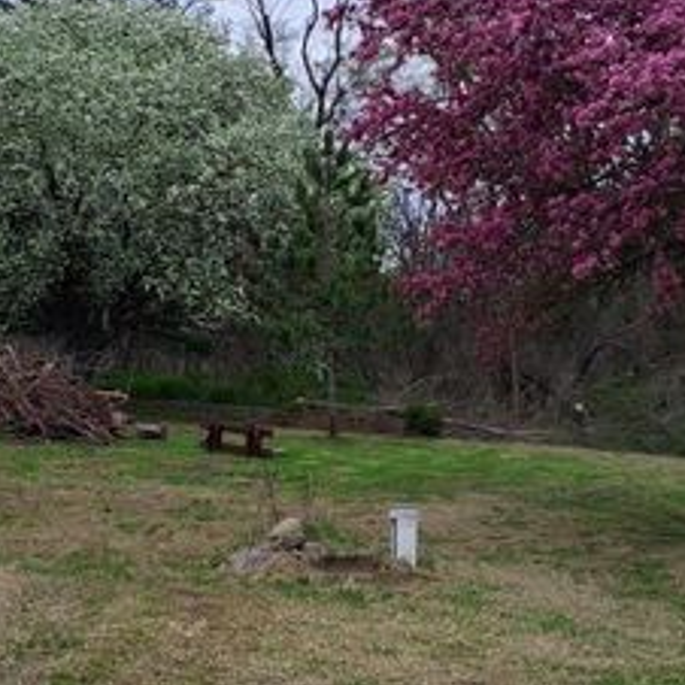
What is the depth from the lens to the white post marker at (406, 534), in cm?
714.1
